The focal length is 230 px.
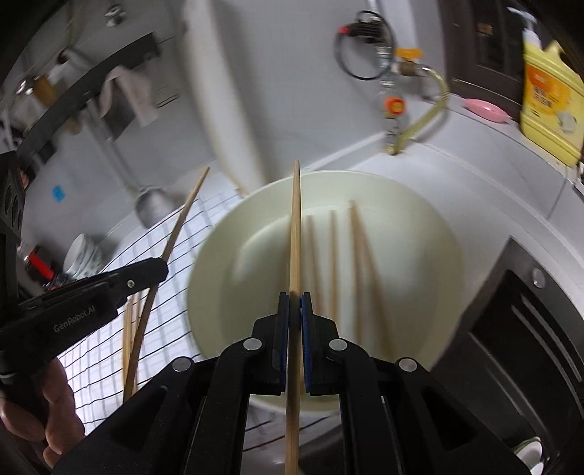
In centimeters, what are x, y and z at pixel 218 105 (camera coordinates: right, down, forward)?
(-11.3, -21.8, 27.6)

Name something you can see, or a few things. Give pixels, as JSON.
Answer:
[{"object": "dark stove", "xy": [529, 329]}]

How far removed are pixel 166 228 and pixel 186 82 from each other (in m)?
0.34

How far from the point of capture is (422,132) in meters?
0.36

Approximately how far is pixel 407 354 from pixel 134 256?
521mm

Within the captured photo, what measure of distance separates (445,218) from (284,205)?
0.26 metres

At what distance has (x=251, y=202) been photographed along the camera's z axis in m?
0.31

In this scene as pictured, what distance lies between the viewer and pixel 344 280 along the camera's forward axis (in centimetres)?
25.1

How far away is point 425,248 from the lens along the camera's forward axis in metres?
0.24

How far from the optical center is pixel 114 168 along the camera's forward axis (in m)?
0.39

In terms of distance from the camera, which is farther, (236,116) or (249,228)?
(249,228)

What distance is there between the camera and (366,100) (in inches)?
14.00

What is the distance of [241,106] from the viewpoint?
0.817ft

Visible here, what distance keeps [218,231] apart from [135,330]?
0.777 feet

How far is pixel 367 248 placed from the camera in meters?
0.27

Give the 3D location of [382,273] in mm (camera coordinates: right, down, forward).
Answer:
(103, 28, 244)

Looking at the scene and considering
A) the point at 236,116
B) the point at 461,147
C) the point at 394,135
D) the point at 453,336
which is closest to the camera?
the point at 453,336

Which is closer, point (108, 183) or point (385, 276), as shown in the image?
point (385, 276)
